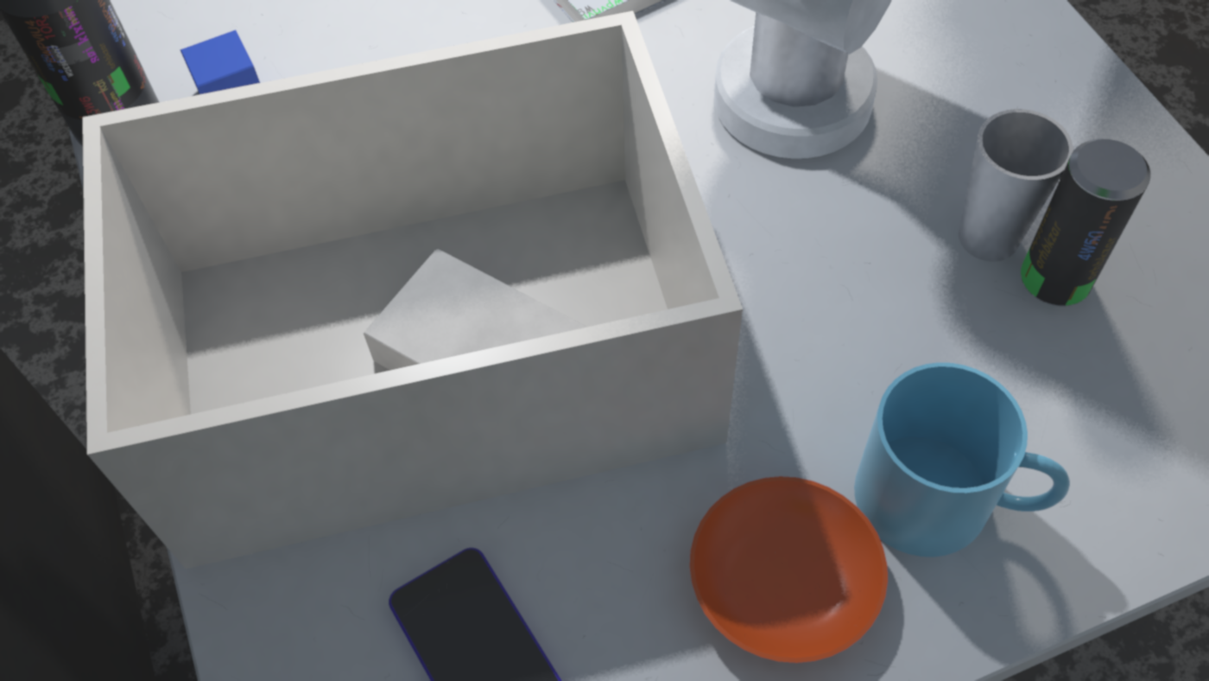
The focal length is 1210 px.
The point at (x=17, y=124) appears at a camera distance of 89.8 inches.
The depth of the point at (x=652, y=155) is 32.9 inches.
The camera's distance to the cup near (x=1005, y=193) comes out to 33.7 inches.
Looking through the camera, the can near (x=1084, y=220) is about 32.4 inches away.
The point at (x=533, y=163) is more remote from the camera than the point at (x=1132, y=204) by 5.2 inches.
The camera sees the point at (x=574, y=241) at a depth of 37.5 inches.
